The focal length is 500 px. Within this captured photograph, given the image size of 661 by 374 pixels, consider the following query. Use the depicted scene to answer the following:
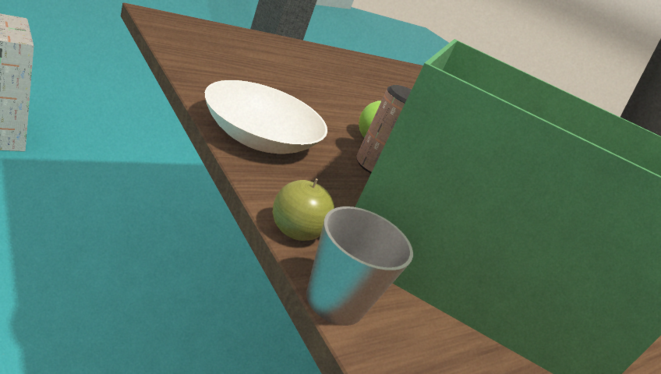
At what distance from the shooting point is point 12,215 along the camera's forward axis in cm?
135.3

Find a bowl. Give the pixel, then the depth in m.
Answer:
(264,117), 0.742 m

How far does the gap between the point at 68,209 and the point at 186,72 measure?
879mm

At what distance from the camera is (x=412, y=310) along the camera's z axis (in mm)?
508

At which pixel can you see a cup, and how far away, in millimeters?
[348,276], 414 millimeters

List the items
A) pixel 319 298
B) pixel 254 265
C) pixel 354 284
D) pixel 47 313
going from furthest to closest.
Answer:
pixel 254 265 > pixel 47 313 > pixel 319 298 > pixel 354 284

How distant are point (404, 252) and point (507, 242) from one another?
10.2 centimetres

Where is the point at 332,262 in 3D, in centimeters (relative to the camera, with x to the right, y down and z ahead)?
(0.2, 6.2, 41.8)

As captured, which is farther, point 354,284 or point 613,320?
point 613,320

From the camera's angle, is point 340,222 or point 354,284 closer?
point 354,284

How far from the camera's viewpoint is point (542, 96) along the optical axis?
1.961ft

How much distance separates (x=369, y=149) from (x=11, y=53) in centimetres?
120.7

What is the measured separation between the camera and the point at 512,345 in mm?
510

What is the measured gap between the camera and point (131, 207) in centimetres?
155.5

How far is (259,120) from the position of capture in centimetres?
73.5

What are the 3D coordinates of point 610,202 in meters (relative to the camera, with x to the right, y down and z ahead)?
(0.238, 0.013, 0.428)

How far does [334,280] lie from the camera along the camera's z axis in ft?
1.39

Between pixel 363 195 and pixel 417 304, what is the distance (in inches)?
4.96

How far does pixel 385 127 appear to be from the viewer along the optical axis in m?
0.70
